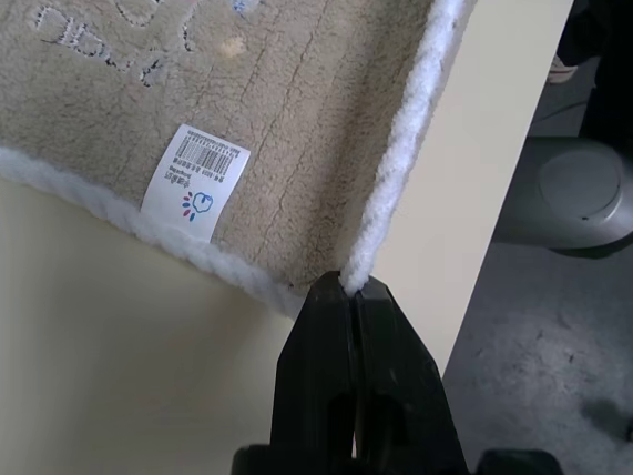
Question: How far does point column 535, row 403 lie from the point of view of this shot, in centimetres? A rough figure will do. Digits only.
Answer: 121

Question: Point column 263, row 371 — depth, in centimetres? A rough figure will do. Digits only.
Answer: 18

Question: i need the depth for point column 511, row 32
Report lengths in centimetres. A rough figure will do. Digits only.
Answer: 21

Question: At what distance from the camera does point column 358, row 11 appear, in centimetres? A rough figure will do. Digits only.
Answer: 16

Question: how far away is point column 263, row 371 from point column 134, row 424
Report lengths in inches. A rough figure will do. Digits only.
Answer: 2

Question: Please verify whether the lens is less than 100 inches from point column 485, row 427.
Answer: Yes

